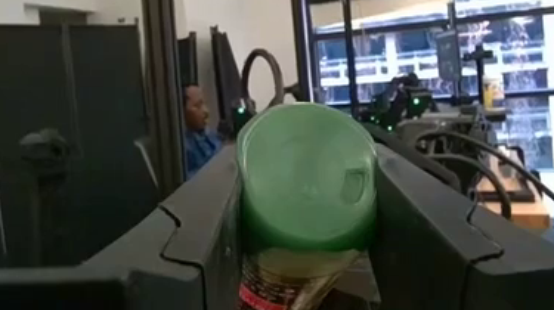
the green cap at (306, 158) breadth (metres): 0.025
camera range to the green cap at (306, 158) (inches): 3.7
